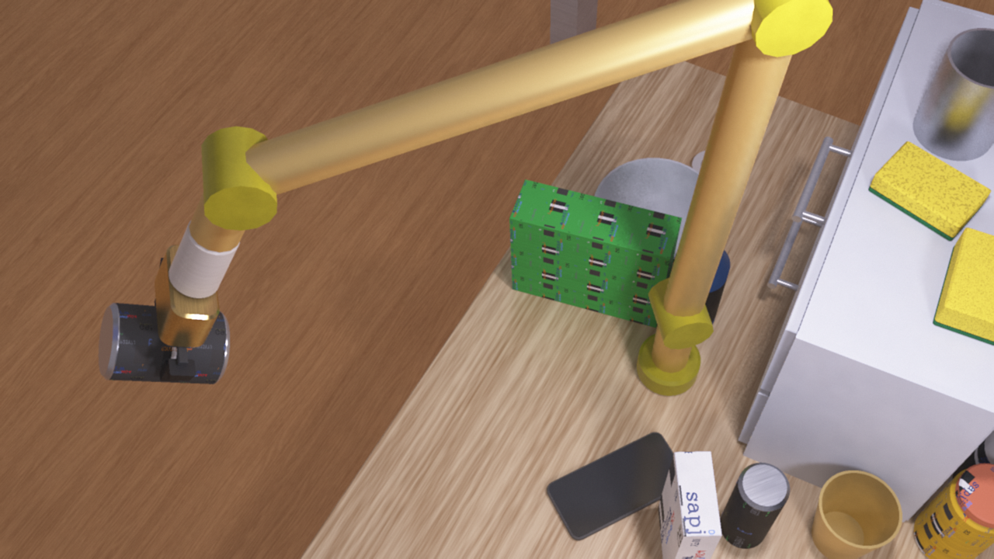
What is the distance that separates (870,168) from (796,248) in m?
0.30

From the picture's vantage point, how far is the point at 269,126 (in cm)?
260.2

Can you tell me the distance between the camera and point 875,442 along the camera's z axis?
1.03 metres

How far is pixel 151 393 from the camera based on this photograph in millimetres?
2201

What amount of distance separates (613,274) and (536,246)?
10.0 centimetres

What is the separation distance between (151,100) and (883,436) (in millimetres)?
2203

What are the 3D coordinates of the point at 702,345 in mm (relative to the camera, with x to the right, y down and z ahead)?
(261, 84, 1274)

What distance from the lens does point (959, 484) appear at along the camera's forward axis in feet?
3.34

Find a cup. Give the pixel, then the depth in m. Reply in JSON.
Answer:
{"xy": [855, 515], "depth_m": 1.139}

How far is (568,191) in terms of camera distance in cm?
120.8

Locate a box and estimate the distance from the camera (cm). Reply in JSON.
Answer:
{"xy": [689, 508], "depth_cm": 99.0}

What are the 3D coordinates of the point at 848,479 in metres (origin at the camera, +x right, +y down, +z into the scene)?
(0.384, 0.218, 1.093)

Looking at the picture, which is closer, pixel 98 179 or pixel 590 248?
pixel 590 248

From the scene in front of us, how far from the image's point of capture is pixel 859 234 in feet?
3.31

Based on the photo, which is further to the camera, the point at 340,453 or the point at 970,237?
the point at 340,453

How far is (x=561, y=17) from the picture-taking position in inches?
97.36

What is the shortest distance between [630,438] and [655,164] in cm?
38.8

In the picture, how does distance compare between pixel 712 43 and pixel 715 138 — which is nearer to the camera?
pixel 712 43

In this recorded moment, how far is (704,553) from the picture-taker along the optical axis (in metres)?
1.02
